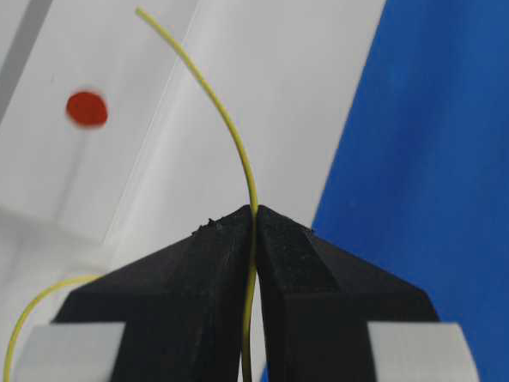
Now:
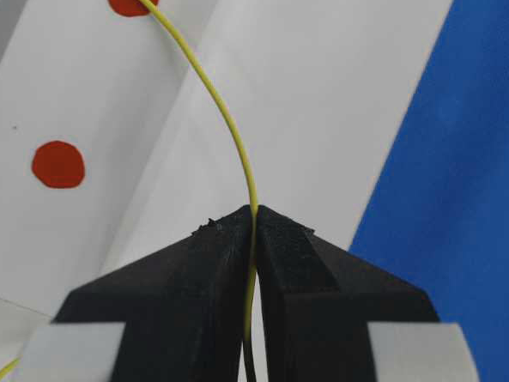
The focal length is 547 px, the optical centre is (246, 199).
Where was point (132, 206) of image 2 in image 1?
[145, 144]
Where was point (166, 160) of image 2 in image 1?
[170, 112]
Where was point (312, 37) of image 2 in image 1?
[281, 16]
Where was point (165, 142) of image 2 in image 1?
[169, 94]
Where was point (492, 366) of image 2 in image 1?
[451, 294]
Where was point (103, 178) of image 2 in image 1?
[122, 120]
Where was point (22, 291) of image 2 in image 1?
[58, 211]
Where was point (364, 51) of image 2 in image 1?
[323, 27]
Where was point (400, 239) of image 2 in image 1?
[364, 184]
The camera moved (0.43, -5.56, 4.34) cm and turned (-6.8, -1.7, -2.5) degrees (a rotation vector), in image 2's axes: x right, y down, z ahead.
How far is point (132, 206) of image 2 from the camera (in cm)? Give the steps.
Same point in image 1: (145, 144)
Lens distortion: small
With the camera's turn undone = (145, 144) rotated by (6.8, 1.7, 2.5) degrees = (164, 74)
Parallax in y = 74 - 206 = -132 px
Pixels from centre = 74 - 199 = -125 px
Depth = (focal length * move down - pixels from centre * move ahead) / parallax = (547 * (-5.56) - (-125) * 4.34) / (-132) = (-3041.32 - (-542.5)) / (-132) = -2498.82 / (-132) = 18.9 cm
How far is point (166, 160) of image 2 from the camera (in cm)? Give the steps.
Same point in image 1: (170, 112)
Lens distortion: small
With the camera's turn undone = (170, 112) rotated by (6.8, 1.7, 2.5) degrees = (190, 41)
Parallax in y = 41 - 160 = -119 px
Pixels from centre = 41 - 199 = -158 px
Depth = (focal length * move down - pixels from centre * move ahead) / parallax = (547 * (-5.56) - (-158) * 4.34) / (-119) = (-3041.32 - (-685.72)) / (-119) = -2355.6 / (-119) = 19.8 cm
